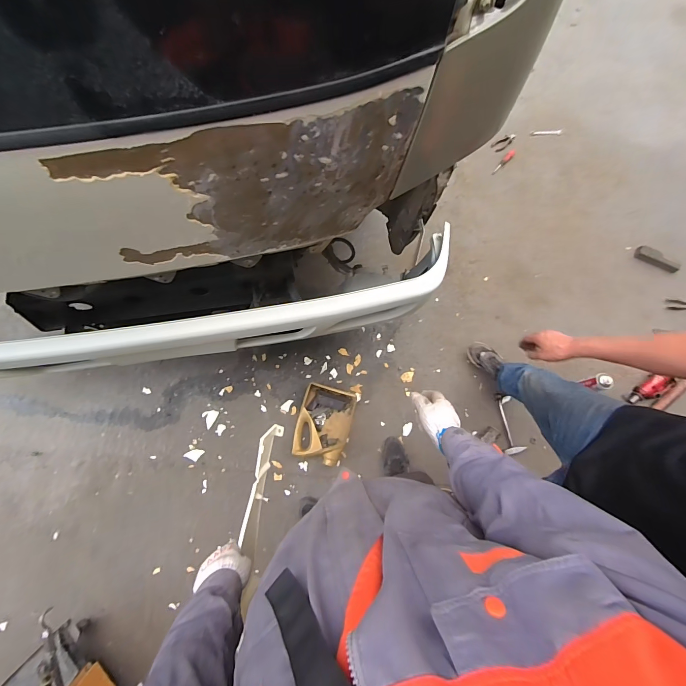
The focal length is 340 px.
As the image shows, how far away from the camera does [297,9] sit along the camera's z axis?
0.356 meters

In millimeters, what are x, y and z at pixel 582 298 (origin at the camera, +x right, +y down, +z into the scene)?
(1139, -212, 1642)

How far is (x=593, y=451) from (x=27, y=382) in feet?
6.323

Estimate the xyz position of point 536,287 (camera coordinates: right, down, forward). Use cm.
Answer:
(90.1, -25.6, 160.2)

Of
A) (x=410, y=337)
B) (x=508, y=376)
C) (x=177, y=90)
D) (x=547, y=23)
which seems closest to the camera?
(x=177, y=90)

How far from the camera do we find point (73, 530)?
1244 millimetres

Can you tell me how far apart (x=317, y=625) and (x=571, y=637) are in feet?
0.598

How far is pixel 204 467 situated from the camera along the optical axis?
4.446ft

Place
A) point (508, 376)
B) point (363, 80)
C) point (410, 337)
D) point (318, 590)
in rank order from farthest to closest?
point (410, 337)
point (508, 376)
point (363, 80)
point (318, 590)

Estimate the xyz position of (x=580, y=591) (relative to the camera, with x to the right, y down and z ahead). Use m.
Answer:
(0.163, 0.171, 0.237)

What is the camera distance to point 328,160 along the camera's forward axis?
19.77 inches

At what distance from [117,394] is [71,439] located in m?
0.232

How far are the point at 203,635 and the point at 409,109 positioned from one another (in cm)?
74.0

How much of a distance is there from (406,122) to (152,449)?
142.2 cm

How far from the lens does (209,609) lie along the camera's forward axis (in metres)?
0.489

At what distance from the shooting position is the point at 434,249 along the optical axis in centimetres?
98.8

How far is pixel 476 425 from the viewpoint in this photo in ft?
4.691

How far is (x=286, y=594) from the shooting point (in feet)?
1.138

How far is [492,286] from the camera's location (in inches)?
63.93

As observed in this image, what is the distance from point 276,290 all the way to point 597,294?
1.552 meters

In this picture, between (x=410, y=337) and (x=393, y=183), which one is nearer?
(x=393, y=183)

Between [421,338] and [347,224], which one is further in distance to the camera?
[421,338]

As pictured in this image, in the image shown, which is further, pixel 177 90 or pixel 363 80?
pixel 363 80
